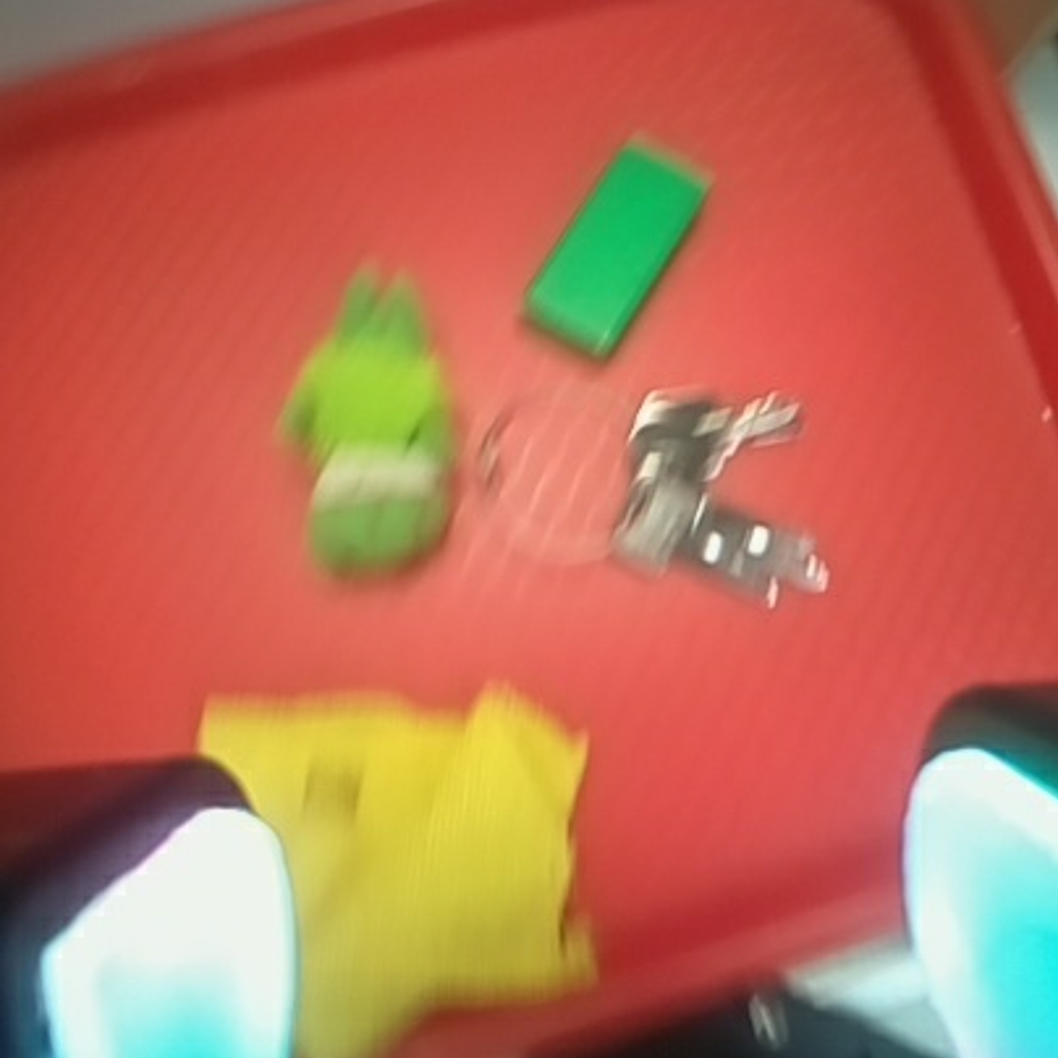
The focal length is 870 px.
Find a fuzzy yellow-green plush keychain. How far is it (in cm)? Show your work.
Location: (375, 425)
Endpoints: (343, 309), (403, 566)
Apparent size = √((403 − 343)² + (566 − 309)²) = 264 px
Actual size ≈ 7.2 cm
Distance from the camera = focal length × actual size ÷ apparent size = 870 × 7.2 ÷ 264 = 23.7 cm
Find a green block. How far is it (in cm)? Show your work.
Location: (616, 250)
Endpoints: (558, 339), (675, 159)
Apparent size = √((675 − 558)² + (339 − 159)²) = 215 px
Actual size ≈ 6.6 cm
Distance from the camera = focal length × actual size ÷ apparent size = 870 × 6.6 ÷ 215 = 26.7 cm
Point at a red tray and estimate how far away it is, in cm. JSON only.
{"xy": [77, 263], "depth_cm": 25.1}
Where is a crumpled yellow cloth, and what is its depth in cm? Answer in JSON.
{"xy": [428, 875], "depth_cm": 22.2}
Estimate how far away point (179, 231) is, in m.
0.25
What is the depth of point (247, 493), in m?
0.24
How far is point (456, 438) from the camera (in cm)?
25.0
